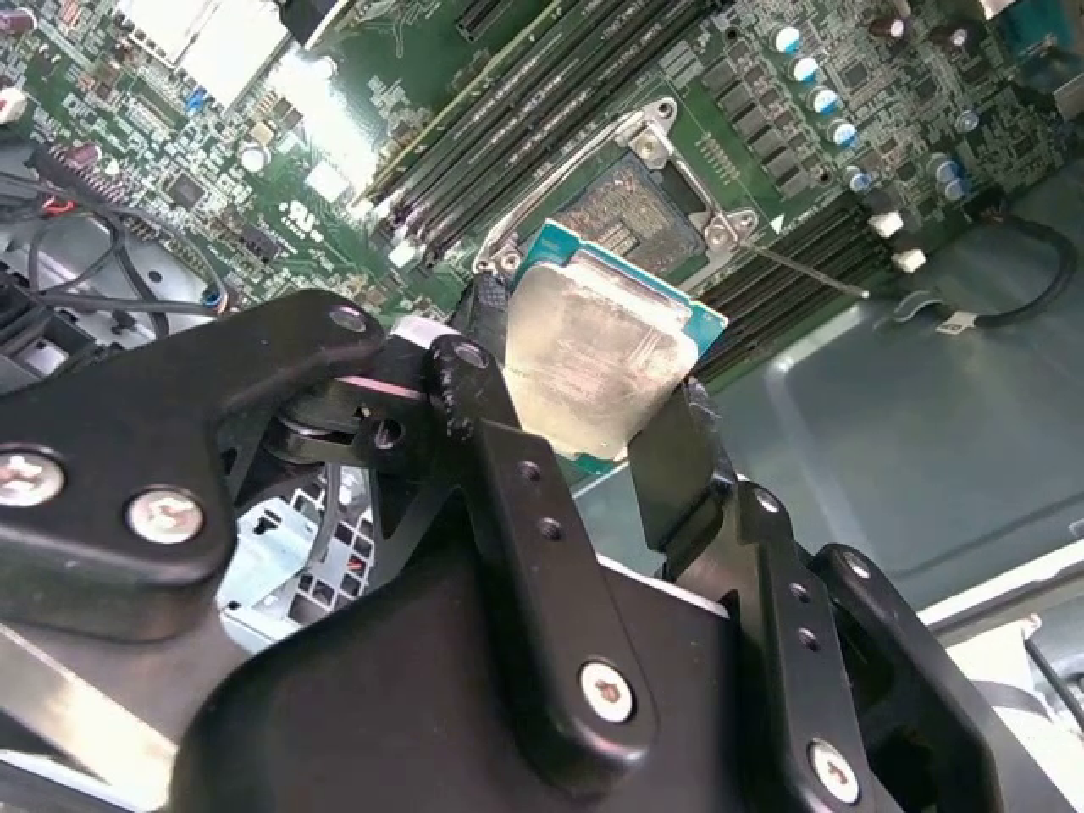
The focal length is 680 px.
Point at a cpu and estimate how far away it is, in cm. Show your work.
Pixel: (597, 354)
Opposite edges: (507, 307), (666, 398)
Size in pixels = √((666 - 507)² + (398 - 307)²) = 183 px
Real size ≈ 4.1 cm
Distance = focal length × real size / size in pixels = 680 × 4.1 / 183 = 15.2 cm
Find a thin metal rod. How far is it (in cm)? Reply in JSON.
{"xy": [812, 271], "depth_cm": 28.0}
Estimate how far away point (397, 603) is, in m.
0.069
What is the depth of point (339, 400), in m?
0.101
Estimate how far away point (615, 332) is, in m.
0.141
